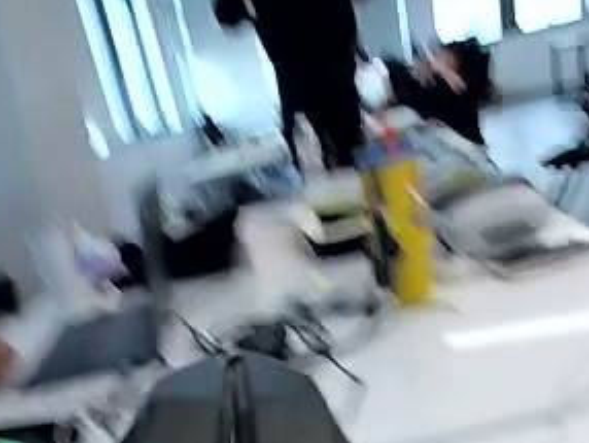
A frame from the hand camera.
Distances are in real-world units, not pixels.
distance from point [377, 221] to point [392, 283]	8.3cm
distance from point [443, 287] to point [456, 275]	5.0cm
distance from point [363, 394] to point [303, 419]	56.3cm
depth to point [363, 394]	61.2cm
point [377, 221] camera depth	86.1cm
